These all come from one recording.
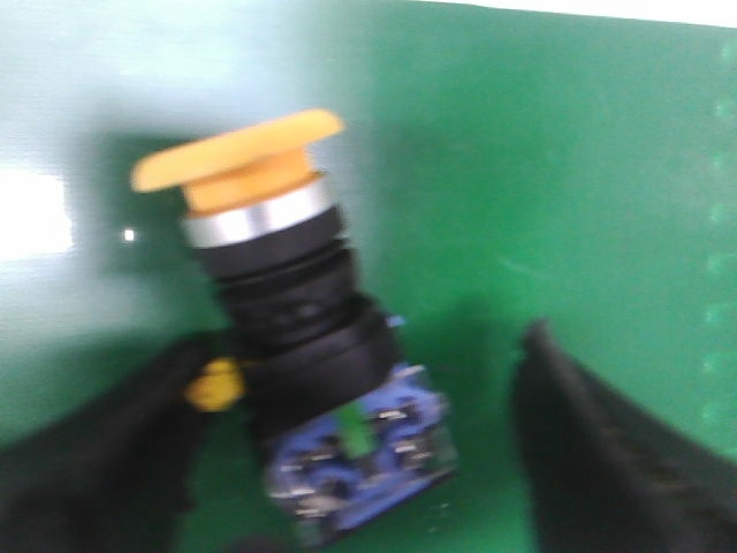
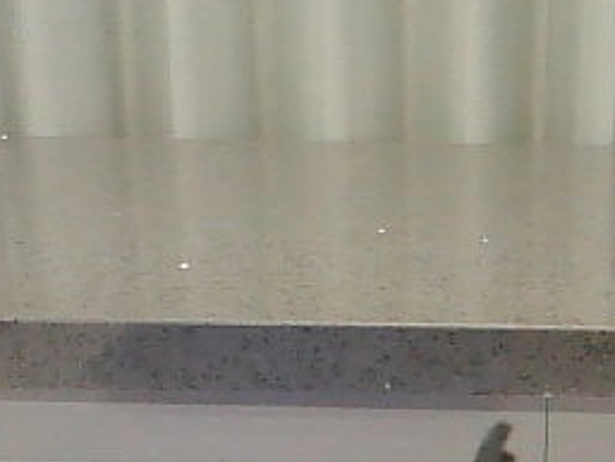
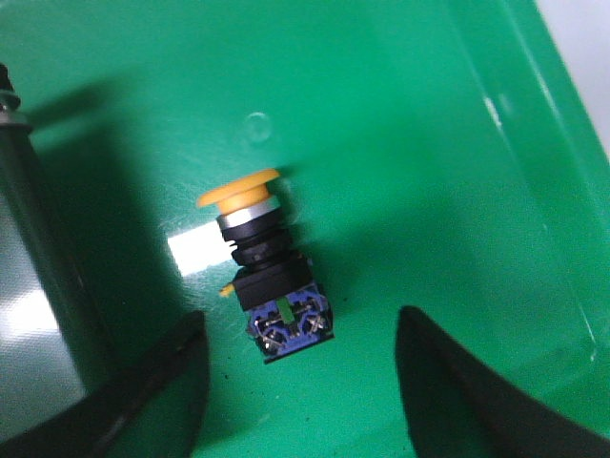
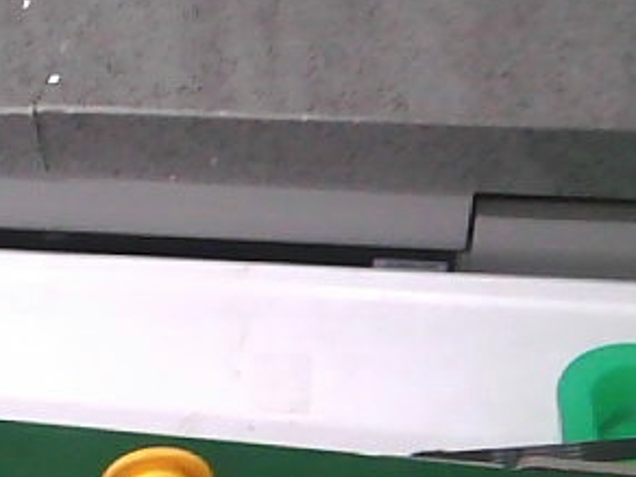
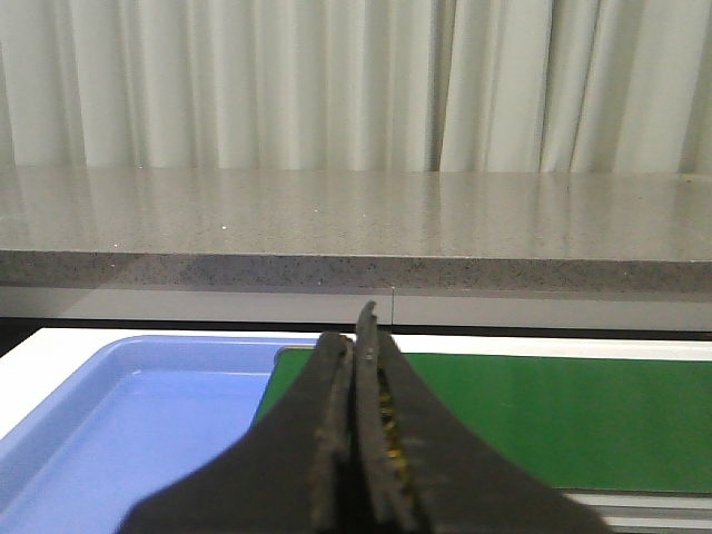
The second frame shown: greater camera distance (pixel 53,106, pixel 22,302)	Pixel 53,106
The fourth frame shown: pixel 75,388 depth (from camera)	47.5 centimetres
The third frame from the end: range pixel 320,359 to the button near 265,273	6.4 centimetres
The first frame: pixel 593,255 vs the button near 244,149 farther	Pixel 593,255
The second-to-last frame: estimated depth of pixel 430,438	45.3 centimetres
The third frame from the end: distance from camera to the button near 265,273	17.6 centimetres
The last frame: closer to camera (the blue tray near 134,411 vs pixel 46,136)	The blue tray near 134,411
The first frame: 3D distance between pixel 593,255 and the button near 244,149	9.0 centimetres
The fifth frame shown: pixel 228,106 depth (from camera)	100.4 centimetres
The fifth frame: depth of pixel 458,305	60.2 centimetres
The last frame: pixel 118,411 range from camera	45.9 centimetres
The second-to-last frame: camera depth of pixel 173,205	52.4 centimetres
